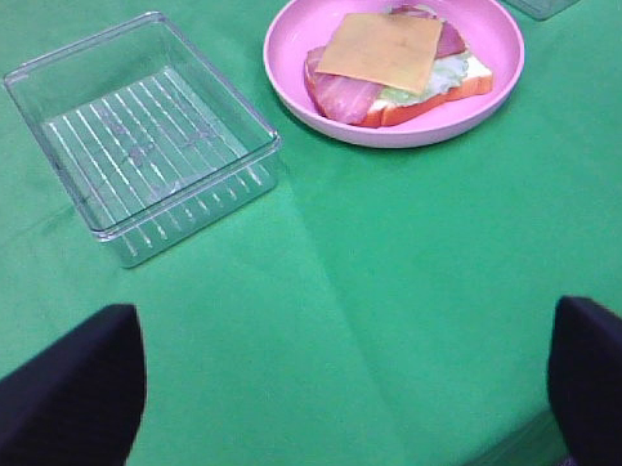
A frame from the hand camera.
Looking through the camera, the spot at pixel [438, 376] is about 37.4 cm away.
Of the spot at pixel [111, 119] and the spot at pixel [276, 304], the one in front from the camera's view is the spot at pixel [276, 304].
The picture puts the spot at pixel [84, 249] at a depth of 44.6 cm.
Between the spot at pixel [441, 327] and the spot at pixel [130, 117], the one that lies farther from the camera is the spot at pixel [130, 117].
Relative to the camera, the spot at pixel [41, 196] sits at a depth of 47.7 cm.
